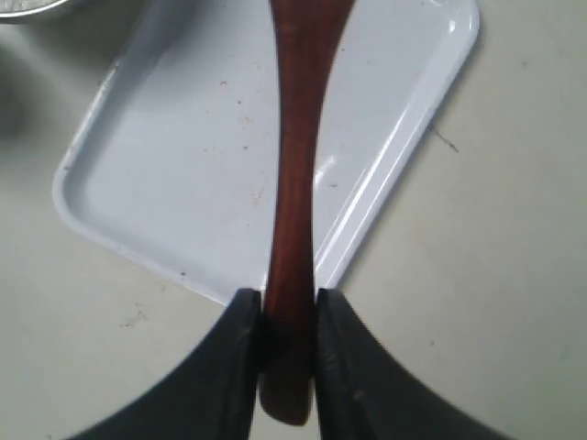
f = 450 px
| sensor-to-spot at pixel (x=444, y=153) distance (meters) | 0.313 |
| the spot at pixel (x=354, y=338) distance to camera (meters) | 0.090 |
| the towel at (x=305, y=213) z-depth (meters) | no towel in this image |
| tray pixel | (x=183, y=164) |
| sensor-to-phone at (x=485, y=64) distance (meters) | not visible |
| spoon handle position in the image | (x=294, y=182) |
